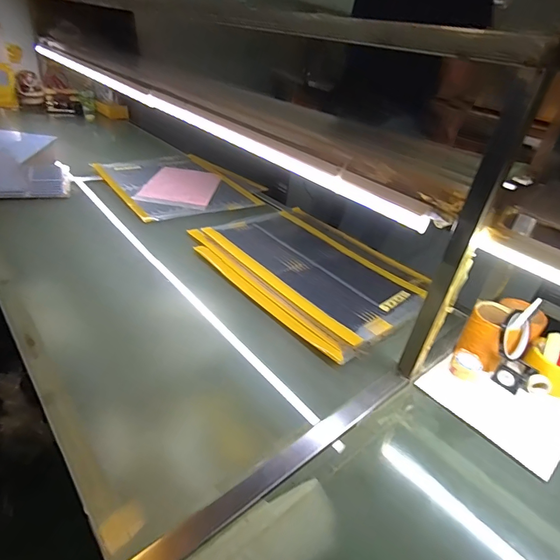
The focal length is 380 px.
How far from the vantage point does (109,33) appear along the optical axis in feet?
5.92

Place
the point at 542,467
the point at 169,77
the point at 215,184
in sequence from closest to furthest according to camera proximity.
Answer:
the point at 542,467, the point at 215,184, the point at 169,77

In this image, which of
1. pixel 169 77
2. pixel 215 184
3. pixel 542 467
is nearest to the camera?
pixel 542 467

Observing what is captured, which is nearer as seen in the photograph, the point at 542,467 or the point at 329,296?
the point at 542,467

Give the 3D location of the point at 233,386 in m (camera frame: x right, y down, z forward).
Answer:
(-0.075, 0.173, 0.622)

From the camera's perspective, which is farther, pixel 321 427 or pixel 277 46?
pixel 277 46

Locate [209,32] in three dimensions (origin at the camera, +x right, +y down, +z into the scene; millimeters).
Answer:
(-408, -1438, 2227)

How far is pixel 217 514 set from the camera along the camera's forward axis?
1.434ft

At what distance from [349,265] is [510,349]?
401 mm

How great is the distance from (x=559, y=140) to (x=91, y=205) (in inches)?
42.66

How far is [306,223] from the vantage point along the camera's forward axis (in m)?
1.14

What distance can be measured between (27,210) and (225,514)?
0.96m

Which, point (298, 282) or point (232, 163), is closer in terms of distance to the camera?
point (298, 282)

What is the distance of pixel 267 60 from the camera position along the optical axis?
2.34m

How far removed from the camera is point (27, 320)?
65.3 centimetres

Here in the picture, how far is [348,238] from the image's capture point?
1.13m

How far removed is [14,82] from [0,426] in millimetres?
1941

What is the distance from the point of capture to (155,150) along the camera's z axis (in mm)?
2183

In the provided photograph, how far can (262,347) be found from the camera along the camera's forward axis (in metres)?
0.85

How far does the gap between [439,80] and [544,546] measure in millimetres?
1358

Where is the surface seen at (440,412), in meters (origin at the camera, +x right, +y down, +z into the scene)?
(0.258, 0.213, 0.618)

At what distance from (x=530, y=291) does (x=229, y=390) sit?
5.115 feet

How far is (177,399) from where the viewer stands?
55.9 centimetres
